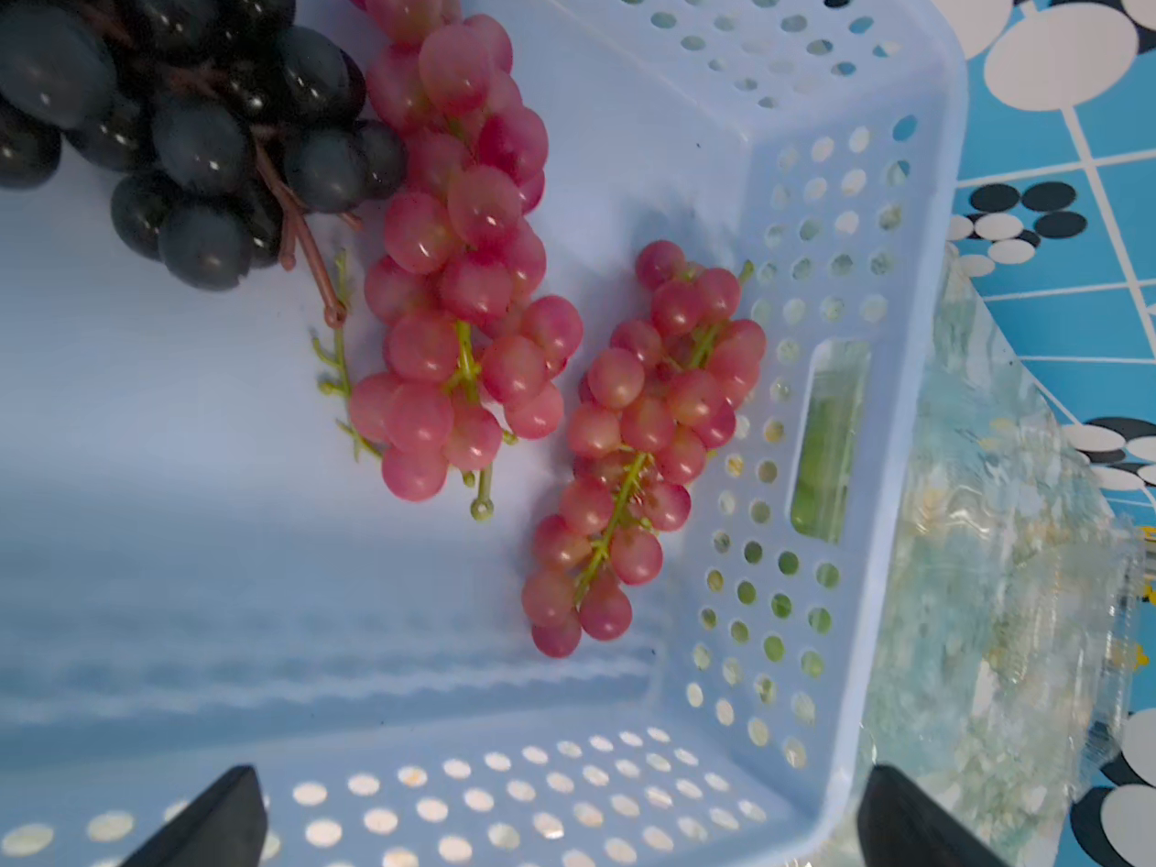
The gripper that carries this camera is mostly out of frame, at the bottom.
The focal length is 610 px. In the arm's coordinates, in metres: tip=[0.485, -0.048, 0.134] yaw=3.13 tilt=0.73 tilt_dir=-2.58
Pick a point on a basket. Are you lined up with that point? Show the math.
Basket: at (23, 600)
Going straight down, the gripper lands at: (324, 599)
Gap right in the picture ≈ -0.069 m
Gap up in the picture ≈ 0.013 m
Picture right, in the arm's axes = (cos(yaw), sin(yaw)) = (cos(3.13), sin(3.13)) = (-1.000, 0.012)
Picture up, in the arm's axes = (-sin(yaw), cos(yaw)) = (-0.012, -1.000)
Move = gap right × picture right + gap up × picture up = -0.069 × (-1.000, 0.012) + 0.013 × (-0.012, -1.000) = (0.069, -0.014) m
New position = tip + move = (0.485, -0.048) + (0.069, -0.014) = (0.554, -0.062) m
Distance to move = √(0.069² + (-0.014)²) = 0.070 m
Lined up (within 0.02 m)? 0.070 ≥ 0.02, so no
